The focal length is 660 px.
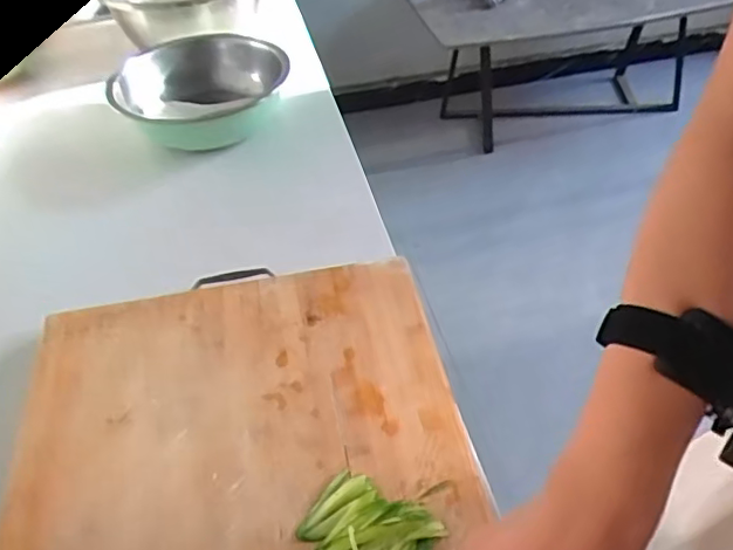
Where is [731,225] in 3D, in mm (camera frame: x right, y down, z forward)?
(169, -23, 308)

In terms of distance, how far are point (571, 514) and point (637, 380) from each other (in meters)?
0.07

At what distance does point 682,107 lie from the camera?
7.831 feet

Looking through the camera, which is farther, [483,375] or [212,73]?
[483,375]

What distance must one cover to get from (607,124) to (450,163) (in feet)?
2.07

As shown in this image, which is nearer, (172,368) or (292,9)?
(172,368)

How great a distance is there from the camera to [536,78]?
2.42 m

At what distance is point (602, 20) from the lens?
6.626 ft

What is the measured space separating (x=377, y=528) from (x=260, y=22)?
0.87m

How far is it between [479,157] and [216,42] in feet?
4.23

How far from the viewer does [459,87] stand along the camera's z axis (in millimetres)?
2294

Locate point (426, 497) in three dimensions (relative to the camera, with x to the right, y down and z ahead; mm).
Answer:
(45, 168, 500)

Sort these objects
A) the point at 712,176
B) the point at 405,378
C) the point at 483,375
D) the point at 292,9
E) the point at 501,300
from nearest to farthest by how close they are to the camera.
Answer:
1. the point at 712,176
2. the point at 405,378
3. the point at 292,9
4. the point at 483,375
5. the point at 501,300

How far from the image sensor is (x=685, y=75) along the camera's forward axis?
2.48 meters

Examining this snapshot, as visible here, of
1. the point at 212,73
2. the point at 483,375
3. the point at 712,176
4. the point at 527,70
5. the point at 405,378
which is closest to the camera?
the point at 712,176

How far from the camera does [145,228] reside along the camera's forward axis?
90.1 centimetres

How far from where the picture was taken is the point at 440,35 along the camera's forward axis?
1.90 m

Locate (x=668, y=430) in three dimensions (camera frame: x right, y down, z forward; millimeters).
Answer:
(142, 73, 312)

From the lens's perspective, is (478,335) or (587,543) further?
(478,335)

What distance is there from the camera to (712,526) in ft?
1.40

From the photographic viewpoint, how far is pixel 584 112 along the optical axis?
90.43 inches

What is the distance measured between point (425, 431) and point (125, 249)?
586 mm

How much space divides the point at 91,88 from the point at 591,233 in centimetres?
145.9
